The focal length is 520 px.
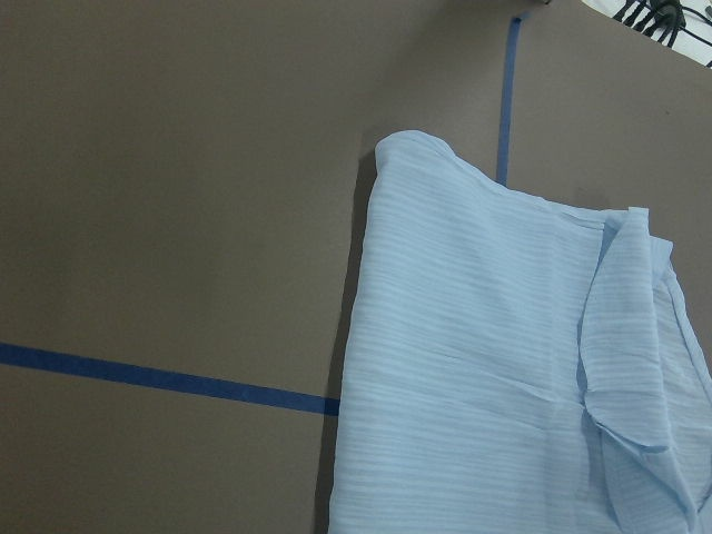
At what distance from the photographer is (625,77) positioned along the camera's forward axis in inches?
19.08

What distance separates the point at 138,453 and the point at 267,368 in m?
0.080

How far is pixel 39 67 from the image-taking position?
295mm

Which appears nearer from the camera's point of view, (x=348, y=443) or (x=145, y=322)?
(x=145, y=322)

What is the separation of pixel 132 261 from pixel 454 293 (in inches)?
8.14

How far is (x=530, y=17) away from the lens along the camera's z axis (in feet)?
1.485

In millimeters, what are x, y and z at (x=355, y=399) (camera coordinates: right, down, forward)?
(-1, 79, 313)

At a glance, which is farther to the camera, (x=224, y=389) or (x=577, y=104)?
(x=577, y=104)

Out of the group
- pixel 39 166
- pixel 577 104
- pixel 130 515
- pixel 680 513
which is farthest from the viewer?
pixel 577 104

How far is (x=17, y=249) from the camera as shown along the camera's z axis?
27.2cm

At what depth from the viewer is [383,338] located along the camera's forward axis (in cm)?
32.7

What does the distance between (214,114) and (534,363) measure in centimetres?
27.8

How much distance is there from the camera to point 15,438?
0.829 ft

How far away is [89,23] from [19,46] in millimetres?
41

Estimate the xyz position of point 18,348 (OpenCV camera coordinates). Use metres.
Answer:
(-0.171, 0.040, 0.261)

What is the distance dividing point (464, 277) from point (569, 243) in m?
0.110

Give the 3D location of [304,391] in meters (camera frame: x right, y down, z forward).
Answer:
(-0.031, 0.073, 0.311)

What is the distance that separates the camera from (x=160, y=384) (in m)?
0.281

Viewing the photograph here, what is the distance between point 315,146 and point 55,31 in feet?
0.546

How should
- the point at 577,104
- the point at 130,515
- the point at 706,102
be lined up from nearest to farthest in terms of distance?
the point at 130,515, the point at 577,104, the point at 706,102

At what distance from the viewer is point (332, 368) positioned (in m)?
0.322

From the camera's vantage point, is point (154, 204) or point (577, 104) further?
point (577, 104)

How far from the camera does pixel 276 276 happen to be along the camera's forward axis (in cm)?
32.0
